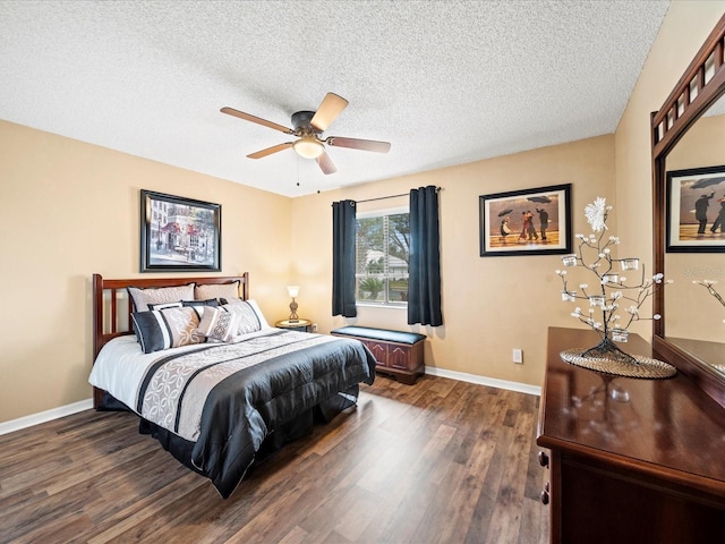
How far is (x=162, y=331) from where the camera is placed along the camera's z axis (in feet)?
8.72

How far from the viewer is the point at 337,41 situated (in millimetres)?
1685

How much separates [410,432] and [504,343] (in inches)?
59.9

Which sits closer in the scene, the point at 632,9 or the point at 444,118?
the point at 632,9

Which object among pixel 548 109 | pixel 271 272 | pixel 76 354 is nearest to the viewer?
pixel 548 109

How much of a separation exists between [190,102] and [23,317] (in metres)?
2.30

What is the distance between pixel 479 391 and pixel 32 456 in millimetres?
3717

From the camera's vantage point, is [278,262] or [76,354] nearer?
[76,354]

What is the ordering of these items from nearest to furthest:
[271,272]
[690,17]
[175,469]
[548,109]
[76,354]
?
[690,17], [175,469], [548,109], [76,354], [271,272]

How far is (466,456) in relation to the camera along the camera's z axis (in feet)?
6.98

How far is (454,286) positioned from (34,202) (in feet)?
13.4

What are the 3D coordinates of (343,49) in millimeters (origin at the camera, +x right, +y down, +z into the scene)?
(-106, -1263, 1746)

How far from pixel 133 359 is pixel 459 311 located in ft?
10.4

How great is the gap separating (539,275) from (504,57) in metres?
2.09

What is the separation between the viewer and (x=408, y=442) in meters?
2.30

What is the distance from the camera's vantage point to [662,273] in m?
1.43

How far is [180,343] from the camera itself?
8.93 feet

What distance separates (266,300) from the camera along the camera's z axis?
4676mm

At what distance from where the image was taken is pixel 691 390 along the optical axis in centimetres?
101

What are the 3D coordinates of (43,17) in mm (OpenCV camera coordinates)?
(-1579, -1259, 1523)

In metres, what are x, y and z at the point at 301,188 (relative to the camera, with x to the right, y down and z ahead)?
(-0.90, -1.24, 4.59)

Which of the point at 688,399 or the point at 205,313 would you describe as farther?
the point at 205,313

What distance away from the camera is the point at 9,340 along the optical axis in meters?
2.52
